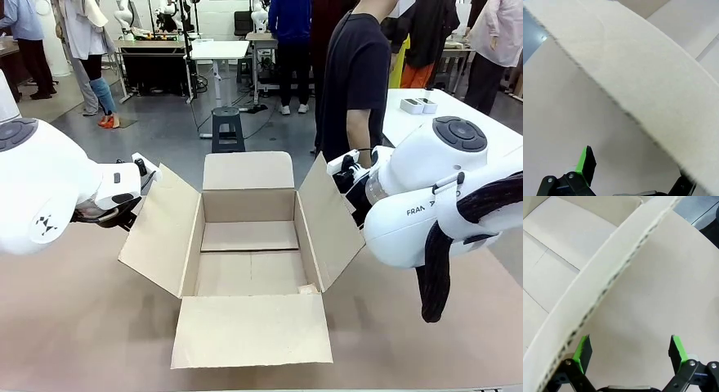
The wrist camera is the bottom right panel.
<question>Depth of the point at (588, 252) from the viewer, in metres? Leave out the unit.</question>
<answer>0.270</answer>
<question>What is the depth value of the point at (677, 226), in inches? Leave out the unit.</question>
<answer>11.9</answer>
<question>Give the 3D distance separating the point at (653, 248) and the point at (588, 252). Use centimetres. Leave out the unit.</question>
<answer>13.0</answer>
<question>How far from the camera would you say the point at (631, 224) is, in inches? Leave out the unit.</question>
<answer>6.9</answer>
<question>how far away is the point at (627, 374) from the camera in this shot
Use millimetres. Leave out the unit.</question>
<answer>238</answer>
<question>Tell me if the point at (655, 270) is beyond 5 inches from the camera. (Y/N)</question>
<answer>Y</answer>
